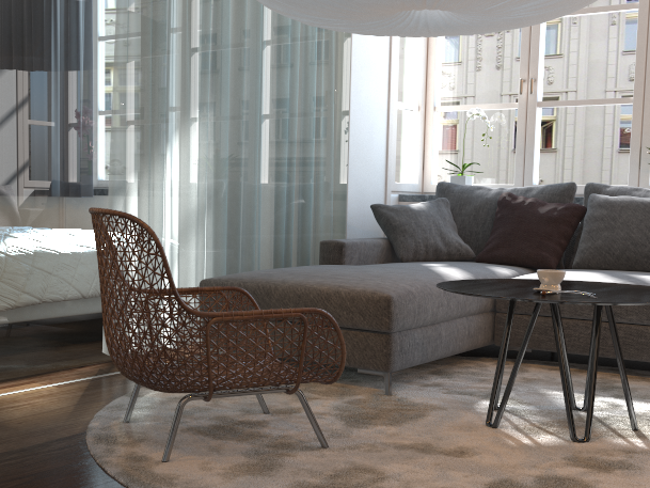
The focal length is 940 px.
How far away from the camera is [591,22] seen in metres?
61.7

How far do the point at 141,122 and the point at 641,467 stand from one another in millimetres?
2454

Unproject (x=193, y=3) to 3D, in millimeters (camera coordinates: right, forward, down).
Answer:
(-596, 4323, -1083)

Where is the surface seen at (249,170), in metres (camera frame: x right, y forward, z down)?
(-0.38, 4.72, -0.37)

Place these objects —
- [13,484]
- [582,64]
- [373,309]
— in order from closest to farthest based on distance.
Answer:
[13,484] < [373,309] < [582,64]

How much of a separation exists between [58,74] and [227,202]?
46.3 inches

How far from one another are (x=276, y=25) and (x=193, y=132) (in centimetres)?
87

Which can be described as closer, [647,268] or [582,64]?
[647,268]

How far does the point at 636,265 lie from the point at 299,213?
5.68ft

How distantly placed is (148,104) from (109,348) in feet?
5.24

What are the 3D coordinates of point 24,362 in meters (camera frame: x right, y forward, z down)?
(-1.16, 3.56, 0.45)

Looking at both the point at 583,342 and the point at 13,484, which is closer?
the point at 13,484

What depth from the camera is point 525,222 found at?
16.7ft

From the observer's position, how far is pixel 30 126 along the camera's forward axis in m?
3.55

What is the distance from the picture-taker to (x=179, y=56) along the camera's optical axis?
4.26 meters

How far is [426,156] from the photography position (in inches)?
248

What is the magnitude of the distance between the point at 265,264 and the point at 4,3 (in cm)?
193

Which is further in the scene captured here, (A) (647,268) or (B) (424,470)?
(A) (647,268)

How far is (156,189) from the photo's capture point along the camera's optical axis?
4.15 m

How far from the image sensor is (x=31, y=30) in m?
3.55

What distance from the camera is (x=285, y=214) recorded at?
501cm

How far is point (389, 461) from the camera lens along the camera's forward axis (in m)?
2.70

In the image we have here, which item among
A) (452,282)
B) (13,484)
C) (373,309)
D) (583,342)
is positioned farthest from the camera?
(583,342)
